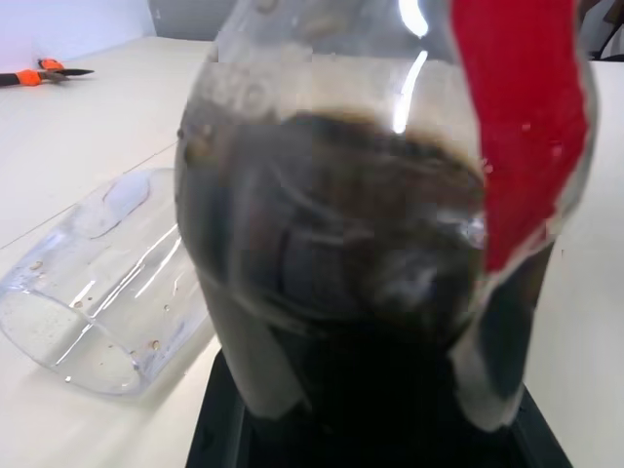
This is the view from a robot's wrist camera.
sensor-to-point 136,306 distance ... 18 cm.
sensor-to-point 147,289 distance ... 19 cm.
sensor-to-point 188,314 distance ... 19 cm.
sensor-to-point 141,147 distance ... 36 cm.
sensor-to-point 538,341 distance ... 17 cm.
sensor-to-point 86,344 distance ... 17 cm.
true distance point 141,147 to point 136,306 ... 22 cm.
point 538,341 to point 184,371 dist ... 15 cm.
